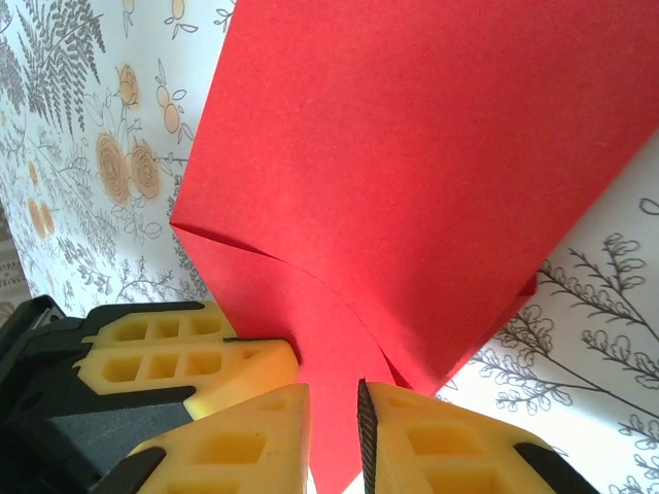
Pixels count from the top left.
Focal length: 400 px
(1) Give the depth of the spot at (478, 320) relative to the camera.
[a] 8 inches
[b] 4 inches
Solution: b
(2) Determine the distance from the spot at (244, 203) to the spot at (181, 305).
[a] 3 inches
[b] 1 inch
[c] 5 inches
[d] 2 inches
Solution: a
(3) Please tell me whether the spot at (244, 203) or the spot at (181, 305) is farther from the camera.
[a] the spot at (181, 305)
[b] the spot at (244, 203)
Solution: a
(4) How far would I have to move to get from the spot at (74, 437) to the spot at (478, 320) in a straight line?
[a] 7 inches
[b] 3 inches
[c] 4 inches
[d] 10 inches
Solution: c
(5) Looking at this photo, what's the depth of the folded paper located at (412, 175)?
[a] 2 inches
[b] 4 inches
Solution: b
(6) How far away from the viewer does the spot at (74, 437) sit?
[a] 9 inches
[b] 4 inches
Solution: b
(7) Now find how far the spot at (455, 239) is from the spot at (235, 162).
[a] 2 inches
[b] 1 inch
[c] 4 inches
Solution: a
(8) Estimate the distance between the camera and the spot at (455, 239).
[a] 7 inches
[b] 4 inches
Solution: b
